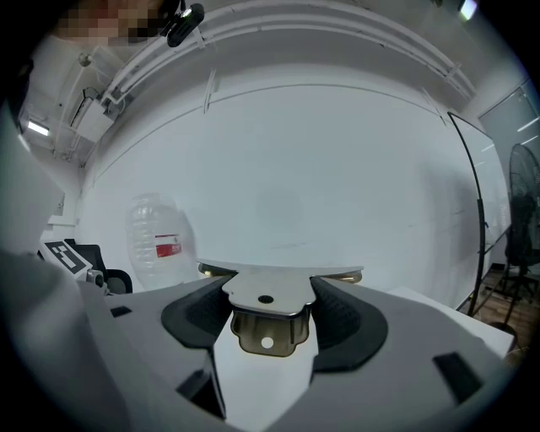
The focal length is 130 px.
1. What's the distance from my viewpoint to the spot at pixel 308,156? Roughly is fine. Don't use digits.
six hundred forty millimetres
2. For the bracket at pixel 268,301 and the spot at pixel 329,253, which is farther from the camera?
the spot at pixel 329,253
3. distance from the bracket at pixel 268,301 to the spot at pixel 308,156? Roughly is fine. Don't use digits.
seven hundred eleven millimetres
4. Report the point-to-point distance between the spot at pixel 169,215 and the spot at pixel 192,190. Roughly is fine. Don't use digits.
two hundred twenty-one millimetres
